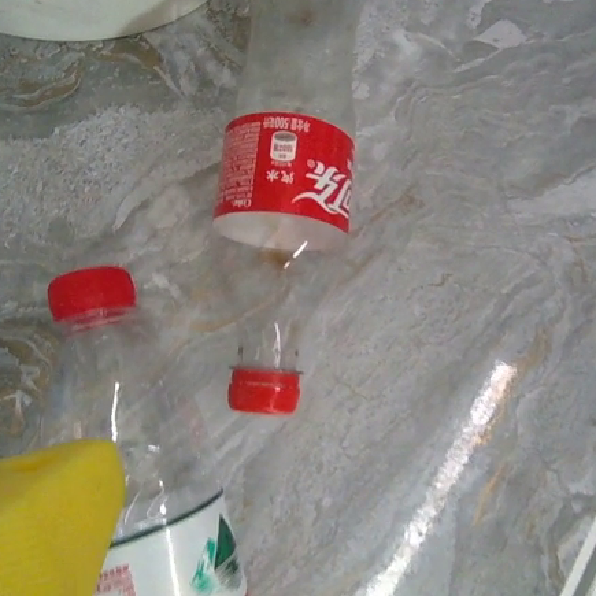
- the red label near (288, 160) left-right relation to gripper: left
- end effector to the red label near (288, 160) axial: 15cm
